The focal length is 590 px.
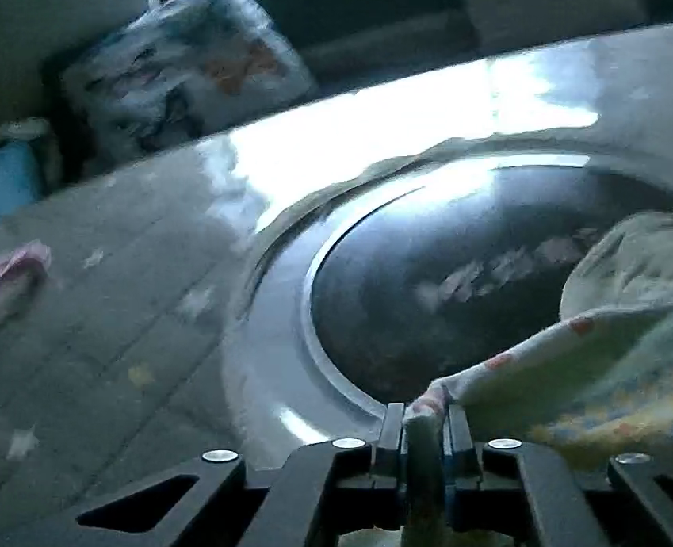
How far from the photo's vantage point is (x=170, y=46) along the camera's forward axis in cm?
154.6

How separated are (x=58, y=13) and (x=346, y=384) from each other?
1958 millimetres

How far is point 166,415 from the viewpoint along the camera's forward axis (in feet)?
0.888

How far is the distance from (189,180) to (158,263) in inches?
5.15

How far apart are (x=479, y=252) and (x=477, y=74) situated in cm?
31.9

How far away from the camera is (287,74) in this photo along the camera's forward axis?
1604 mm

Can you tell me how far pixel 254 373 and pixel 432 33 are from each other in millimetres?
1786

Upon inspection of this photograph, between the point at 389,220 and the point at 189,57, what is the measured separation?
54.50 inches

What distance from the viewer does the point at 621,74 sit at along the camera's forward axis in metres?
0.486

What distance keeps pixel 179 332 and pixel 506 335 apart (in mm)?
178

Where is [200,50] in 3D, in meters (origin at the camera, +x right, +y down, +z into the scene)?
(-0.397, -0.620, 1.551)

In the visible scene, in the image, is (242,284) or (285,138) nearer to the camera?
(242,284)

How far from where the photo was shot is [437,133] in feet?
1.501

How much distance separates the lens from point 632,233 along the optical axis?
250mm

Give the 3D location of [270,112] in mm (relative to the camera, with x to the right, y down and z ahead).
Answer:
(-187, -437, 1566)

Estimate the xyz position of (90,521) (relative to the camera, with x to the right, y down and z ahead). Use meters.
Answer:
(-0.038, 0.036, 0.077)

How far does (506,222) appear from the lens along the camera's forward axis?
330mm

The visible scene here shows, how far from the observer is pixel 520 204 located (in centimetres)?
34.3

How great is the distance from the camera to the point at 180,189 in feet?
1.620

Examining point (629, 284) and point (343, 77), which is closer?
point (629, 284)

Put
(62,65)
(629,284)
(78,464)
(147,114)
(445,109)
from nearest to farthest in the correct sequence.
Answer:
(629,284) → (78,464) → (445,109) → (147,114) → (62,65)

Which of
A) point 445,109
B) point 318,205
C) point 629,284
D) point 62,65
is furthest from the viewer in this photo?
point 62,65

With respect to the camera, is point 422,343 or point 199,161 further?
point 199,161
